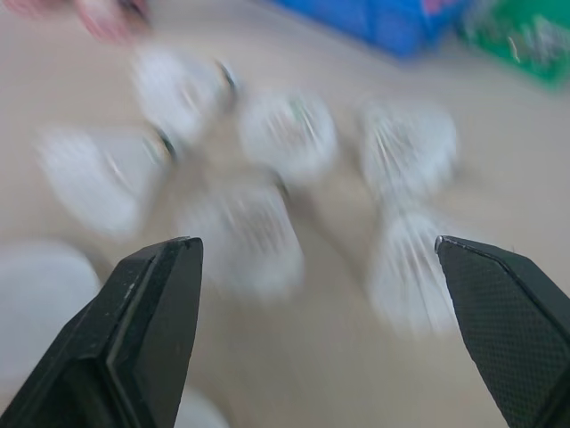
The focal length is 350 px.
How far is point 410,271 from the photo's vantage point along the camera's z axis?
0.180 meters

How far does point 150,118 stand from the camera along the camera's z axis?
9.88 inches

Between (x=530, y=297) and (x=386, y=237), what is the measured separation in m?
0.132

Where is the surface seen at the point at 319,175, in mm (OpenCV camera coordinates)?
(21, -25, 230)

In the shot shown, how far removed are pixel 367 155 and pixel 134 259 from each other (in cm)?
19.6

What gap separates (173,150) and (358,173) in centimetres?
12.5

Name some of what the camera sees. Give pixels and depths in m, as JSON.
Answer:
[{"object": "shuttlecocks", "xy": [286, 134], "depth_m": 0.243}]

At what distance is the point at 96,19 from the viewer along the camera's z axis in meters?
0.348

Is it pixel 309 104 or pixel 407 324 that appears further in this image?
pixel 309 104

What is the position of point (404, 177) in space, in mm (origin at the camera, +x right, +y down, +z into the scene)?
(78, -24, 231)

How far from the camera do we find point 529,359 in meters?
0.065

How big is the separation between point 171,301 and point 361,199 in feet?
0.541

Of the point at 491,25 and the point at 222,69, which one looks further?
the point at 491,25

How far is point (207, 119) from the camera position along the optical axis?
257 mm

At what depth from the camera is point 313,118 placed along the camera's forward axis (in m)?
0.243

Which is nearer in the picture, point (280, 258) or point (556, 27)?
point (280, 258)

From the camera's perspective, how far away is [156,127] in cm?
24.5

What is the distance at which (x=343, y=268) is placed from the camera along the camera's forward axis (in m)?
0.185
